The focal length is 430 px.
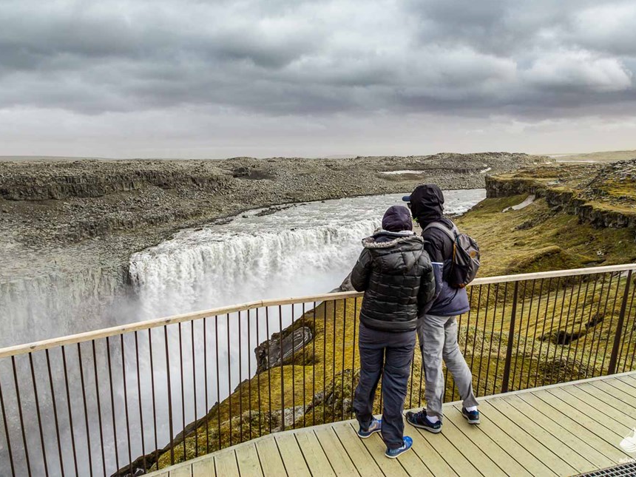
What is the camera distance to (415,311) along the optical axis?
4.41 m

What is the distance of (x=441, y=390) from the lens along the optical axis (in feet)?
16.8

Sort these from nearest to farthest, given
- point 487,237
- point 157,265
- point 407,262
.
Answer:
point 407,262
point 157,265
point 487,237

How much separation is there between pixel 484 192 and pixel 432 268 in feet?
230

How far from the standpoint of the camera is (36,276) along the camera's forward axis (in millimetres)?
21948

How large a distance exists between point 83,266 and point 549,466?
24.9 metres

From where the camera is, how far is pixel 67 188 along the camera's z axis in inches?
1522

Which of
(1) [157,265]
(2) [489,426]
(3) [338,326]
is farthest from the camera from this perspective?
(1) [157,265]

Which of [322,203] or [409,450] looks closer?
[409,450]

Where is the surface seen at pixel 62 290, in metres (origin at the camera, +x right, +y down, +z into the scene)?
(-13.27, 2.69, 22.24)

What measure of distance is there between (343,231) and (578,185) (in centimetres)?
1719

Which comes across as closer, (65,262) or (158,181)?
(65,262)

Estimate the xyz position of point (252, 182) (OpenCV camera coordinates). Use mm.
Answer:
(-8855, -7593, 58342)

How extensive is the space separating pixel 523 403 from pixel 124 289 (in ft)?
74.4

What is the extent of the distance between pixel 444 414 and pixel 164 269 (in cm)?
2199

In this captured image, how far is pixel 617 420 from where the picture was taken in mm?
5458

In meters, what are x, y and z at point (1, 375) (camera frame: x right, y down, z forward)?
(-14.53, 6.29, 19.62)

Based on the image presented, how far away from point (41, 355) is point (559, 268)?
23195 mm

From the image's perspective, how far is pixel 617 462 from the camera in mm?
4675

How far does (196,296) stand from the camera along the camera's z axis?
25.7 meters

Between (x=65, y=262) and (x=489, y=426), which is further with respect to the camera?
(x=65, y=262)

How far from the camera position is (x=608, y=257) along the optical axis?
1686cm

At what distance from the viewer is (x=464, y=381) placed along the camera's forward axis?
5.16 metres
